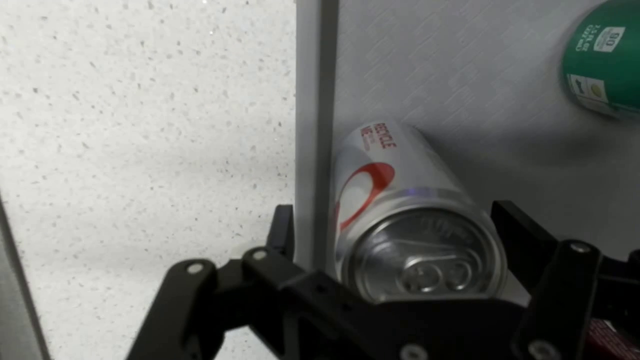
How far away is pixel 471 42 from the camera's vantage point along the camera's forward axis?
19.1 centimetres

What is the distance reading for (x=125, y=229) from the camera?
0.236 metres

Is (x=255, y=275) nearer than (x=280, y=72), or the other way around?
(x=255, y=275)

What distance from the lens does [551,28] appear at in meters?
0.188

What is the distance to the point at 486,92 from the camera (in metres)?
0.201

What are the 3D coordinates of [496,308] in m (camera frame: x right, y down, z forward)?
(0.043, 0.033, 0.091)

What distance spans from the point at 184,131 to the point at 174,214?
5.6 centimetres

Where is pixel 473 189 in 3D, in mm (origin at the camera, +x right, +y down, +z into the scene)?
(92, 9, 224)

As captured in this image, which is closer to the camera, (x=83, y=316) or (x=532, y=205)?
(x=532, y=205)

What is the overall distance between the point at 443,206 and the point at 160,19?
6.65 inches

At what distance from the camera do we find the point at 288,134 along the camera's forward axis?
0.213 meters

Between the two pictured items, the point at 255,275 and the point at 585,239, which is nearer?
the point at 255,275

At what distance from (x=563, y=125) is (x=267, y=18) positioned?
17.5 centimetres

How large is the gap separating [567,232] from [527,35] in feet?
0.424

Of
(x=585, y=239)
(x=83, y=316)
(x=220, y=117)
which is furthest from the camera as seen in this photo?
(x=83, y=316)

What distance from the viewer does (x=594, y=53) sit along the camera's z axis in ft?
0.546

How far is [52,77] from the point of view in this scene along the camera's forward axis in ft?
0.656

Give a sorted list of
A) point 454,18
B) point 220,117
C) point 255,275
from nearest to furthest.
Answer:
point 255,275 → point 454,18 → point 220,117

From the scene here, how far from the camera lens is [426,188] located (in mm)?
124

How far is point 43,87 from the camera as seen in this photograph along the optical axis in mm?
202

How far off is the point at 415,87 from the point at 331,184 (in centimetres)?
7.3

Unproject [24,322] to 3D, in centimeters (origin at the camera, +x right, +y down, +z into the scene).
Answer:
(-21.6, 10.6, 26.4)

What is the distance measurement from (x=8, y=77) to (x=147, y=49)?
0.080 meters
